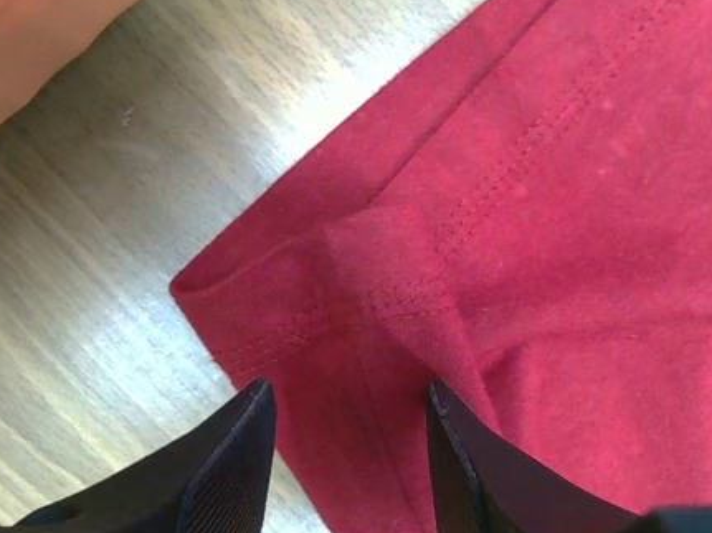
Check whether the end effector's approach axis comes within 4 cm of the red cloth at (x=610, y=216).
no
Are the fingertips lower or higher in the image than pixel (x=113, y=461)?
higher
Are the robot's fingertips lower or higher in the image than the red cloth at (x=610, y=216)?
lower
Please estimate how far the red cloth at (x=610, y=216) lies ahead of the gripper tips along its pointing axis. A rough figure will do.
5 cm
